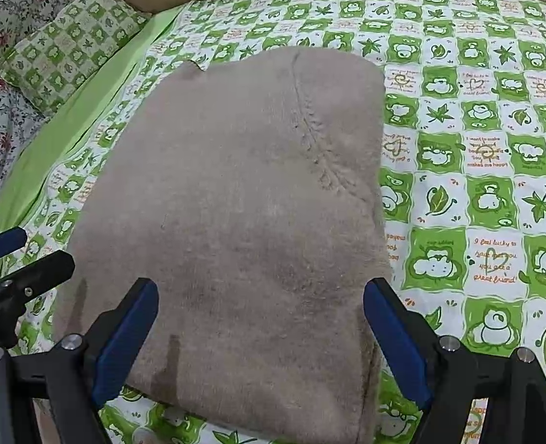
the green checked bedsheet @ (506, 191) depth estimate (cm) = 16.5
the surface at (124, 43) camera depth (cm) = 53.7
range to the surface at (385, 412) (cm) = 13.0
